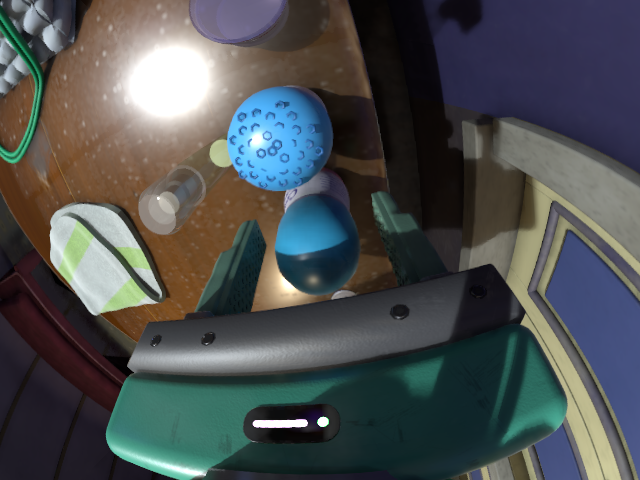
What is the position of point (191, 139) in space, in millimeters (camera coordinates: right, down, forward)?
(-93, -72, 165)

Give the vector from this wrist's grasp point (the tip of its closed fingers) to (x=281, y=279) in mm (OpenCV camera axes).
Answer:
(-33, 48, 85)

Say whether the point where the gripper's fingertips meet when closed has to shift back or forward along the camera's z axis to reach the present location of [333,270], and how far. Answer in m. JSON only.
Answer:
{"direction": "back", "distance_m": 0.042}

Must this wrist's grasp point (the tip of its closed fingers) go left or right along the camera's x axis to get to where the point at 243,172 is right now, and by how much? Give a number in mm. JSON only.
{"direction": "left", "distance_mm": 25}

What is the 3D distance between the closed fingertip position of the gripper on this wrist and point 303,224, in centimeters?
4.0

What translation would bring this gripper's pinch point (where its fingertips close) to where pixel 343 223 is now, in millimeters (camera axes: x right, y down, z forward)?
(13, 4, -35)

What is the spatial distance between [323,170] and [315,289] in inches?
3.33

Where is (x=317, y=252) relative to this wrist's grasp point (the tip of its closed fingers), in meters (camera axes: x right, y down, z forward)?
(0.001, 0.016, -0.045)

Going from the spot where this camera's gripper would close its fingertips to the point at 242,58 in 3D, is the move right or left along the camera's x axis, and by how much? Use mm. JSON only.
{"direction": "left", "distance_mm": 48}

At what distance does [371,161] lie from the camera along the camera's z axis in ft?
0.58

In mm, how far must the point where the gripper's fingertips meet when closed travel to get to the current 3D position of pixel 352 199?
54

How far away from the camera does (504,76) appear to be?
266mm

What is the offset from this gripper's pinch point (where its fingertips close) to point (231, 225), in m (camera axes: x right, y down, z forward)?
(-0.070, 0.000, 0.053)

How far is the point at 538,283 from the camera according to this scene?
35.8 centimetres

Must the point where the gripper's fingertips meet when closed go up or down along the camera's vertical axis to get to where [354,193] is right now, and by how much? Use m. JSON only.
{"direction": "up", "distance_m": 0.023}

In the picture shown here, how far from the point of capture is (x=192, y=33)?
0.400 feet

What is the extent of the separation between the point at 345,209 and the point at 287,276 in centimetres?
4.5

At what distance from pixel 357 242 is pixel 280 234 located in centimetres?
3.6

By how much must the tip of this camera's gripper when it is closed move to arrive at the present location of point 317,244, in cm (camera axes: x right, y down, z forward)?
(0.1, 1.3, -4.5)

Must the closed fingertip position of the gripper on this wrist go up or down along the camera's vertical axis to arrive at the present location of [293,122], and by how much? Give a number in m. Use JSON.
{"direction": "up", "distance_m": 0.026}
